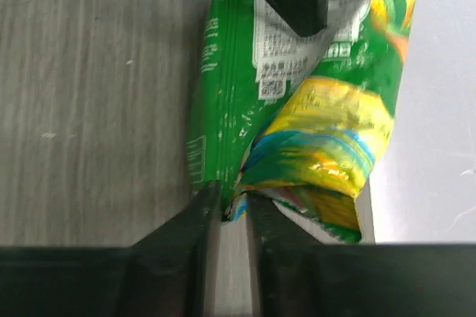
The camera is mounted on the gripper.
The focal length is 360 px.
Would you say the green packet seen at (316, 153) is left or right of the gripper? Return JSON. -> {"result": "right"}
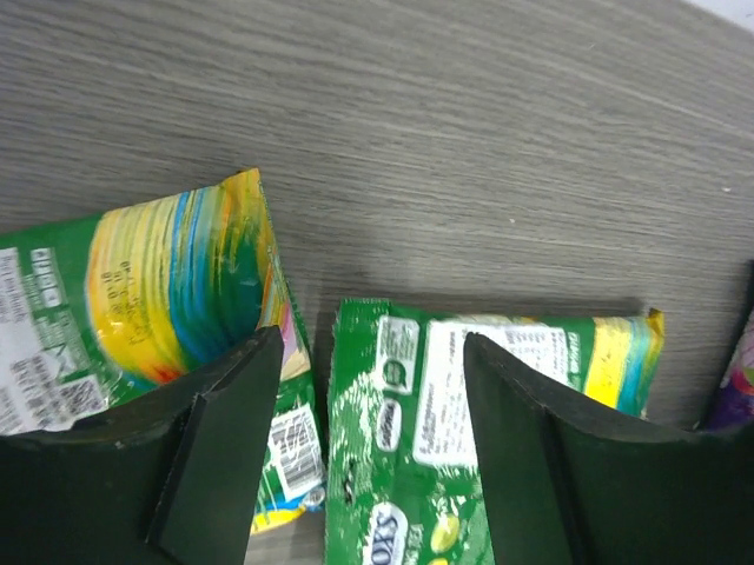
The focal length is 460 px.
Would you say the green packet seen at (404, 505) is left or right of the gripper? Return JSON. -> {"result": "right"}
